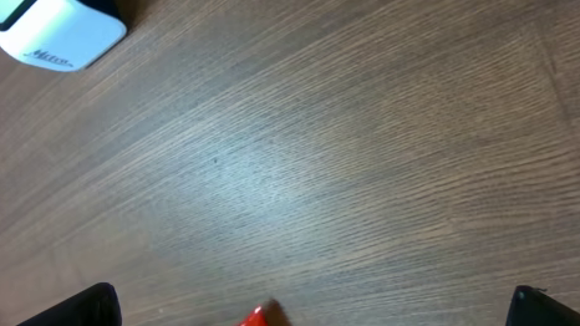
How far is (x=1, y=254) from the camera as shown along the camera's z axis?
48.8 cm

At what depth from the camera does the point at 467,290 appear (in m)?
0.24

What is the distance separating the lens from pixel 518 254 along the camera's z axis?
0.731 feet

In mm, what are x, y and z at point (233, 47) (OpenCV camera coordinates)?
(-41, -85, 298)

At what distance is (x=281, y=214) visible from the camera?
0.29 metres

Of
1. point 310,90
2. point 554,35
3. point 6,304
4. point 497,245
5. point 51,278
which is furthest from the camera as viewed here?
point 6,304

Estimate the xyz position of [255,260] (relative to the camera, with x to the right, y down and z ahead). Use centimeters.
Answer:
(-2.6, 7.5, 31.2)

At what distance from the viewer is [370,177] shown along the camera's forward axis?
0.26m

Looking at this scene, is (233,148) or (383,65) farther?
(233,148)

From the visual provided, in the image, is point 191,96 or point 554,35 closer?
point 554,35

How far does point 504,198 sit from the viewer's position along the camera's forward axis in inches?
8.76

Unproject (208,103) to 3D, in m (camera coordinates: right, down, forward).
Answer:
(-0.062, -0.046, 0.315)

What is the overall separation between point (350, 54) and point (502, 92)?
93 millimetres

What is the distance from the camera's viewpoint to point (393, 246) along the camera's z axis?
0.846 feet

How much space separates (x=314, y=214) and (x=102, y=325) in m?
0.20

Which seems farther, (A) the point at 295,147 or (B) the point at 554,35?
(A) the point at 295,147

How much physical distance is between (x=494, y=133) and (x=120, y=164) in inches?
12.12

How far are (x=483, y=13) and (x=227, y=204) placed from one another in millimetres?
220

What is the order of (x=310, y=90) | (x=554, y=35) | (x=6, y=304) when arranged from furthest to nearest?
(x=6, y=304) → (x=310, y=90) → (x=554, y=35)

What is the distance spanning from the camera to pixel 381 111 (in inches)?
9.87

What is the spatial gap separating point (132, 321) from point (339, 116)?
0.28 metres

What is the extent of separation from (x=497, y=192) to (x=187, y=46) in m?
0.24

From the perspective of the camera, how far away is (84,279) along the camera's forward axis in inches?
16.52
